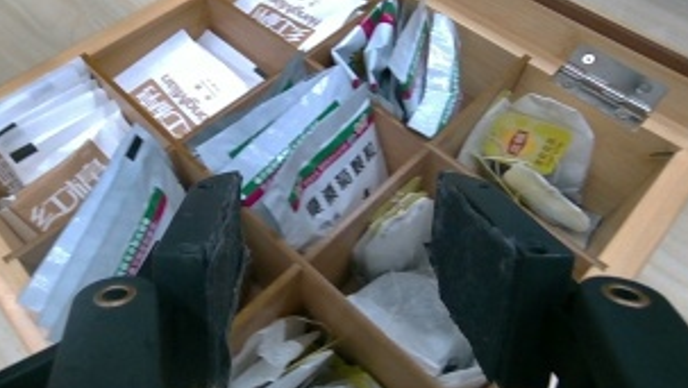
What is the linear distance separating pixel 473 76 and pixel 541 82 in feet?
0.101

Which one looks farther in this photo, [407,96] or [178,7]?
[178,7]

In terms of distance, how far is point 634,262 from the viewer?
173mm

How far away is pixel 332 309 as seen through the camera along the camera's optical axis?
0.540 feet

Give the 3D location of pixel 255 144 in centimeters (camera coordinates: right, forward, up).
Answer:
(-3.2, 17.5, 1.8)

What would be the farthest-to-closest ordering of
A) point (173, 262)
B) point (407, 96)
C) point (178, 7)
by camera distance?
point (178, 7)
point (407, 96)
point (173, 262)

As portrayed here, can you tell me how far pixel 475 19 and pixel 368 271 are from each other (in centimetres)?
12.8

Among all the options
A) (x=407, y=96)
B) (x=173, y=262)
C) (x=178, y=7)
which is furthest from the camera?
(x=178, y=7)

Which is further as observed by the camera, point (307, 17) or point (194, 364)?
point (307, 17)

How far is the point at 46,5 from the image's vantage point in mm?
332

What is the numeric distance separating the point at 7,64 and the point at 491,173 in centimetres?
30.4

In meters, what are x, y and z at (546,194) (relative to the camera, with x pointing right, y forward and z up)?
(0.081, 0.207, 0.000)

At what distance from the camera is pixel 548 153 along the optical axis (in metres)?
0.226

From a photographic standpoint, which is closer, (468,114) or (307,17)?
(468,114)

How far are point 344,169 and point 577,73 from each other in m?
0.111

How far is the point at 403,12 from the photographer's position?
0.234 metres

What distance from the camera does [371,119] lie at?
0.201 m

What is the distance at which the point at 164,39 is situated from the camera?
23.4 cm

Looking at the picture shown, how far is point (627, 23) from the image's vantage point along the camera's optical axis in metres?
0.362

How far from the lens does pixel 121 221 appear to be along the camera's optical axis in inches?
6.17

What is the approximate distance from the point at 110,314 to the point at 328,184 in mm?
131

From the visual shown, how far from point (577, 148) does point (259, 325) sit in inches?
6.04

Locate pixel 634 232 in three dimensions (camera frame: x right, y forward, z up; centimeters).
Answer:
(9.9, 17.9, -1.3)
